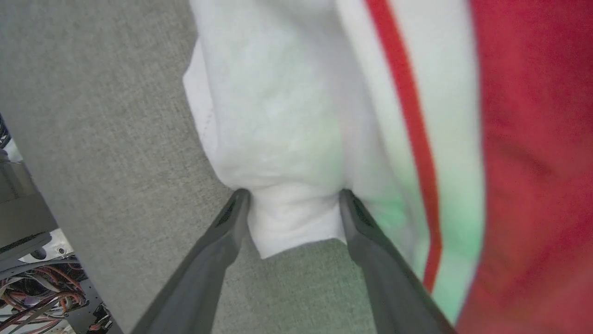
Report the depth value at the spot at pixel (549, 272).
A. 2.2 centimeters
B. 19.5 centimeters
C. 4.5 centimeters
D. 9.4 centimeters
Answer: D
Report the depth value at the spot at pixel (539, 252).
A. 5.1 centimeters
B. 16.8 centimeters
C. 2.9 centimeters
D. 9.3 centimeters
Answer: D
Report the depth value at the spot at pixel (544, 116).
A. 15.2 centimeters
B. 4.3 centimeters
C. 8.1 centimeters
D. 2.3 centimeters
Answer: C
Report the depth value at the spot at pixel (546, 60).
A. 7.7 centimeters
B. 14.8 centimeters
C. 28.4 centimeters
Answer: A
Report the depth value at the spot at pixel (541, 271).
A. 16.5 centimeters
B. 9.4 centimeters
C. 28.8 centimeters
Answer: B
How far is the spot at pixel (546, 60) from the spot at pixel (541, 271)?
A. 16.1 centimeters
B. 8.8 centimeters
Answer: B
